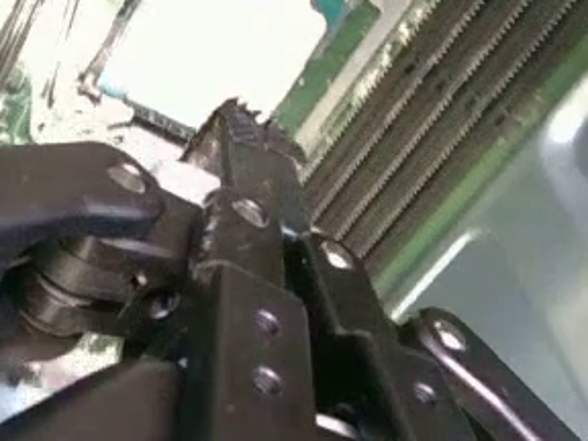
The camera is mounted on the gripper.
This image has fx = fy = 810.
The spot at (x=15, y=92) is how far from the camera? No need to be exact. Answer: Its depth is about 21 cm.
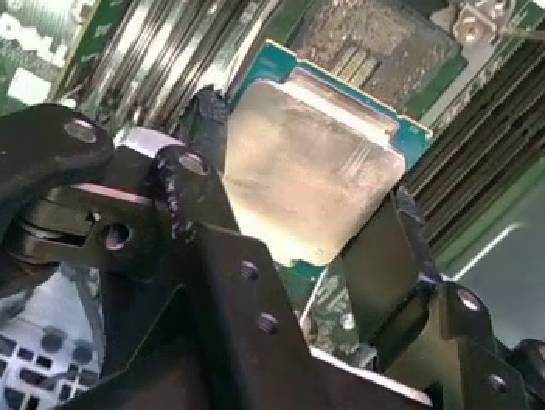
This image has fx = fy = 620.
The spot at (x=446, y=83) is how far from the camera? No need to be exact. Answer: Its depth is about 22 cm.
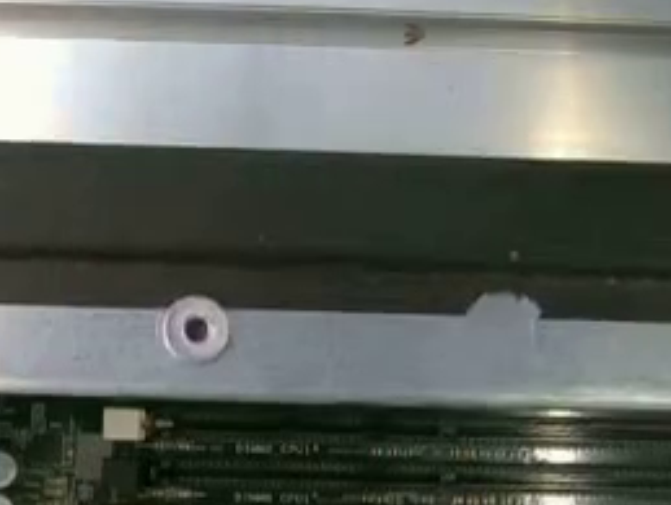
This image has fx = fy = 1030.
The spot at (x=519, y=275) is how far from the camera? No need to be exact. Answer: Its depth is about 8 cm.
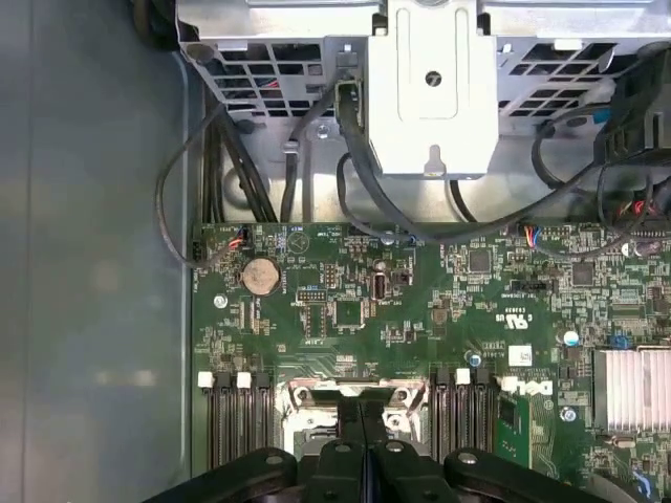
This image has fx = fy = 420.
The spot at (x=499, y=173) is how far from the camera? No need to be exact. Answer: Its depth is about 25 cm.
